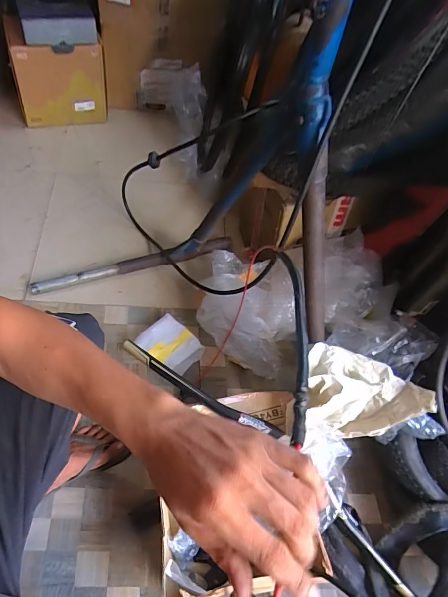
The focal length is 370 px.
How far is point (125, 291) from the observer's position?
3.692 ft

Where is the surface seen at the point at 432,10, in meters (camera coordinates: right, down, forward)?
(0.331, -0.450, 0.848)

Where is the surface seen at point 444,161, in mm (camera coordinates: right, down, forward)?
(448, -256, 980)

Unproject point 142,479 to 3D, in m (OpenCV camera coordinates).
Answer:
(-0.186, 0.410, 0.749)

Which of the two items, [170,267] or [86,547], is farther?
[170,267]

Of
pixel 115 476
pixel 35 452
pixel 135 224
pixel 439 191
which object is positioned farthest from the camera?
pixel 135 224

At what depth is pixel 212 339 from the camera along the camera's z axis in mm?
1028

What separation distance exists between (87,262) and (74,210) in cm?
23.7

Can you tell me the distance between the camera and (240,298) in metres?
0.98

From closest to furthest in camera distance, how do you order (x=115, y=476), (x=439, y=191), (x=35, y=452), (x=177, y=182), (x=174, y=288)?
(x=35, y=452) < (x=115, y=476) < (x=439, y=191) < (x=174, y=288) < (x=177, y=182)

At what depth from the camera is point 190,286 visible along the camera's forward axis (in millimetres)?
1127

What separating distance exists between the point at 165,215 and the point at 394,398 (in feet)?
3.18

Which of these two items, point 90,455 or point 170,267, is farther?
point 170,267

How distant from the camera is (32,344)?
317 mm

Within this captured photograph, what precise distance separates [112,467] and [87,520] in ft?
0.41

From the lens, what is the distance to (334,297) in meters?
1.01

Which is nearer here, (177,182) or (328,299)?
(328,299)

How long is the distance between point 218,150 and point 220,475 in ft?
4.29

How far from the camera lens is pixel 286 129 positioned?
746mm

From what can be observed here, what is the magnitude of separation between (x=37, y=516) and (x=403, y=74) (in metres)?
1.08

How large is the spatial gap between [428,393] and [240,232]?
80.8 centimetres

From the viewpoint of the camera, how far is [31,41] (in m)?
1.41

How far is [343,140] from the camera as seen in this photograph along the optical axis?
953mm
